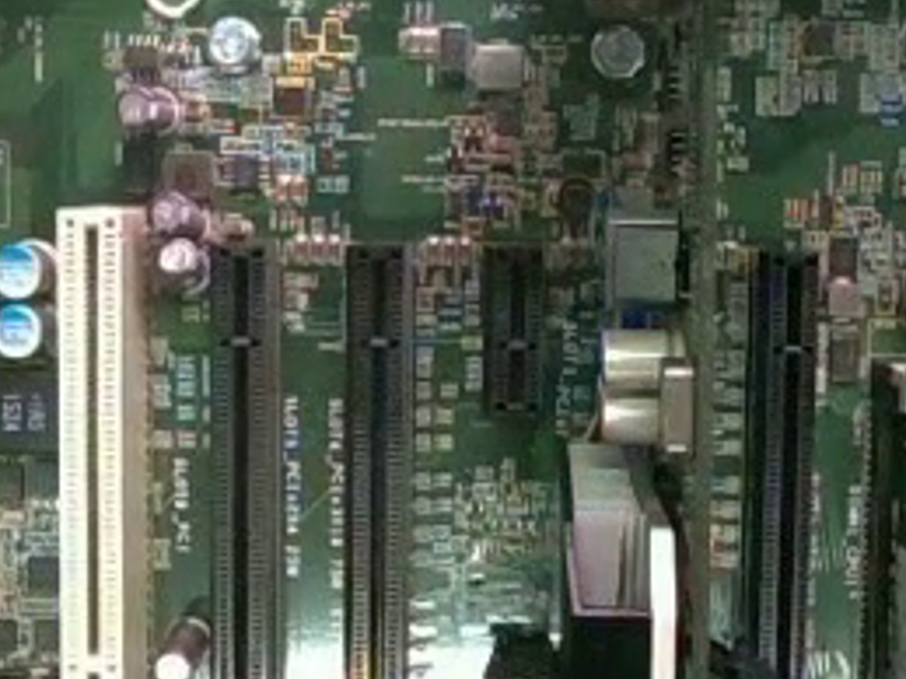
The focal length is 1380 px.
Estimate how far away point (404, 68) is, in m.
0.21
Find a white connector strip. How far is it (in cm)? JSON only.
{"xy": [99, 243], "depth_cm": 19.9}
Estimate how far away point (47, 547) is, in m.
0.21
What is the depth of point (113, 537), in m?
0.20
